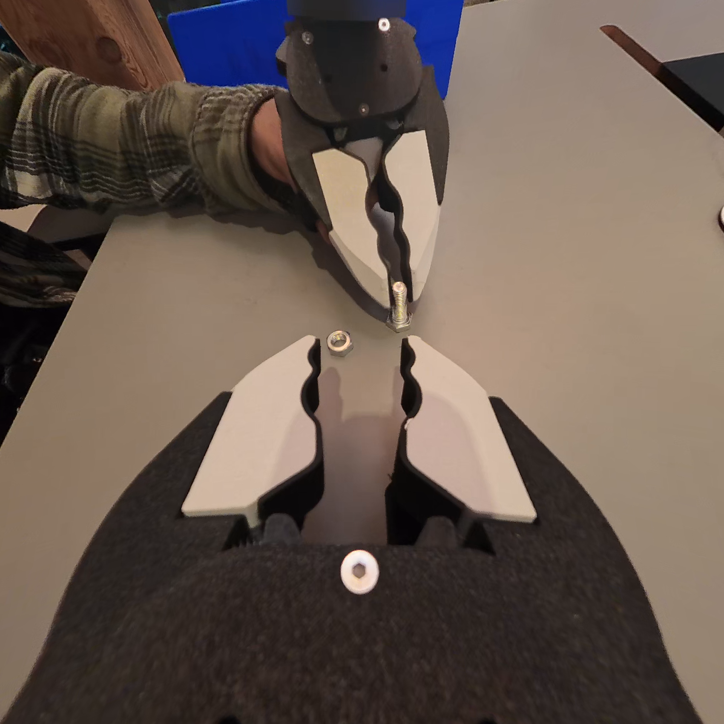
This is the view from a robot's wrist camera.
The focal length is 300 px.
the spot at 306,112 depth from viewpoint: 15.8 cm
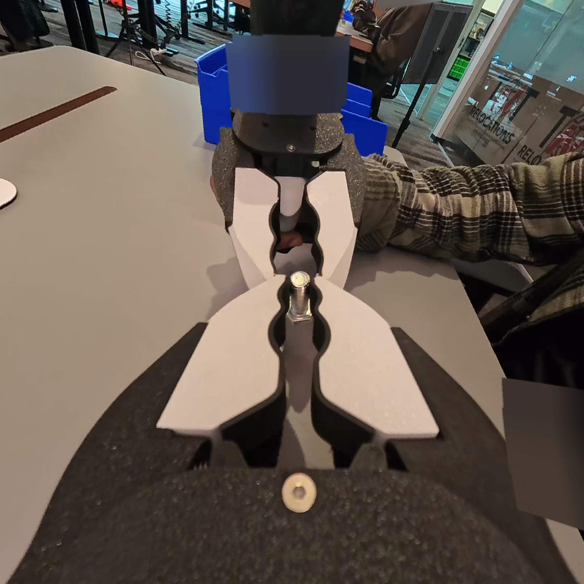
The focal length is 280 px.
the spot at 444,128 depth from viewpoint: 371.3 cm
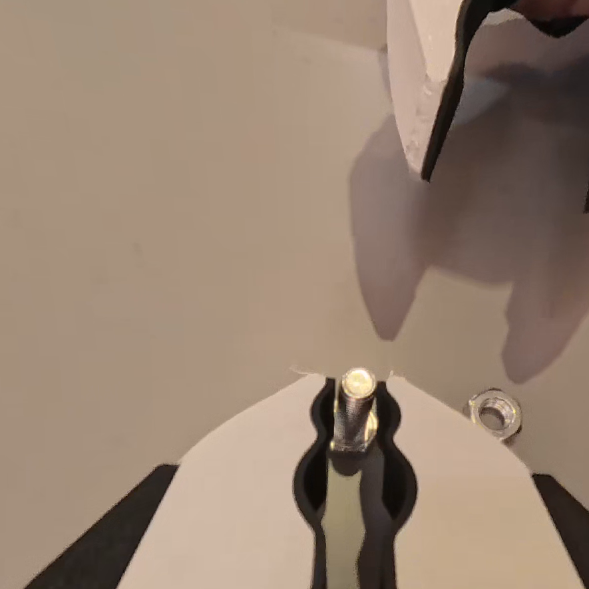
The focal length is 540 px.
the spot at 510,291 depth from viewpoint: 18.7 cm
